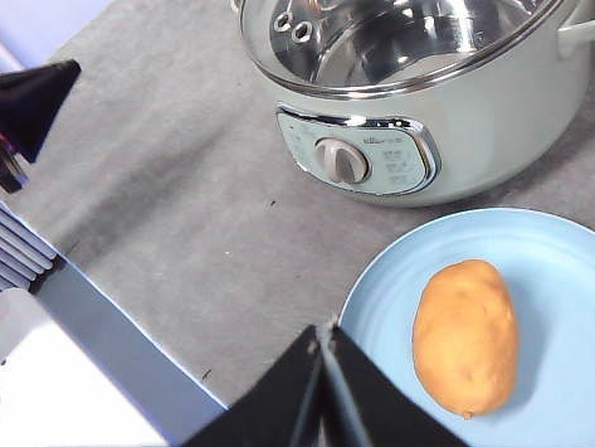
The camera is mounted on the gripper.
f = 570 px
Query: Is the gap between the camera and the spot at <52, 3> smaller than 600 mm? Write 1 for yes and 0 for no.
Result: 0
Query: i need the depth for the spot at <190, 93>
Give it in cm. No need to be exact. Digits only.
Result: 64
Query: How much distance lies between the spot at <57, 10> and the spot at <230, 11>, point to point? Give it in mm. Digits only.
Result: 890
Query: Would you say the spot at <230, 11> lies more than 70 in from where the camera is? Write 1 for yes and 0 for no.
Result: 0
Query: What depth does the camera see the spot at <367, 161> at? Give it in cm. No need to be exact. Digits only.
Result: 38
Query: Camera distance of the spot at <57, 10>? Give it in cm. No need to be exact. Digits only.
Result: 140
